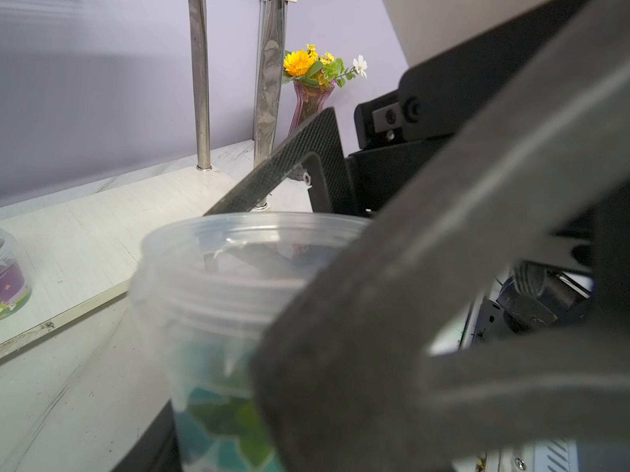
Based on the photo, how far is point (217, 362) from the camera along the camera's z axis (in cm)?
4.4

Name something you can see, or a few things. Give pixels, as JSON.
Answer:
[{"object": "container", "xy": [216, 285]}]

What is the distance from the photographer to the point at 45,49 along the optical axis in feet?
1.291

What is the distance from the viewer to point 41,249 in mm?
290

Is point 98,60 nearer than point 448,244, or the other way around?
point 448,244

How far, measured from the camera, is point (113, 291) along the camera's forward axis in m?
0.281

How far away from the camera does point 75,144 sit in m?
0.486

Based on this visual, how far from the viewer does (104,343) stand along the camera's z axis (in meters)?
0.292

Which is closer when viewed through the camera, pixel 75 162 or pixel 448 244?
pixel 448 244

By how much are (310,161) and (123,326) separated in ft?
1.118

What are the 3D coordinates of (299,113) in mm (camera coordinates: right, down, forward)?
(-39, -272, 624)

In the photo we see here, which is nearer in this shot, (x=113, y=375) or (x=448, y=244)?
(x=448, y=244)

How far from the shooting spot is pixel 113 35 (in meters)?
0.461

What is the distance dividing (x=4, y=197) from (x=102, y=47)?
32.2 cm

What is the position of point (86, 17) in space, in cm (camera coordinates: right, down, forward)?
(-40.3, -36.1, 41.8)

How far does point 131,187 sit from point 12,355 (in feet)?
0.856

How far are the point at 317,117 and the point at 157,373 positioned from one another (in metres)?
0.316

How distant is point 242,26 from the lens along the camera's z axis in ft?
2.190
